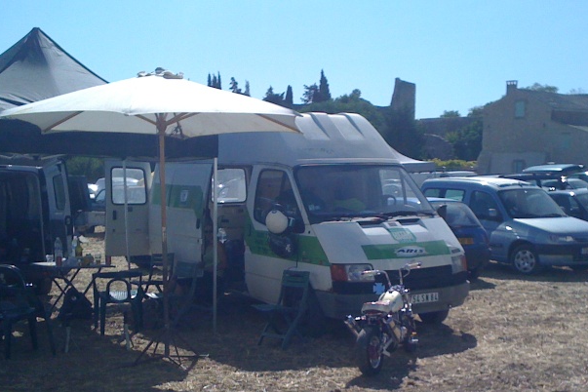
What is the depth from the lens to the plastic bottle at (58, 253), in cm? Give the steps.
Edges: (58, 237), (57, 266)
Real size across the line of sight ≈ 33.6 cm
Size in pixels = √((58 − 57)² + (266 − 237)²) = 29 px
Focal length ≈ 740 px
Distance from the camera = focal length × real size ÷ size in pixels = 740 × 33.6 ÷ 29 = 857.4 cm
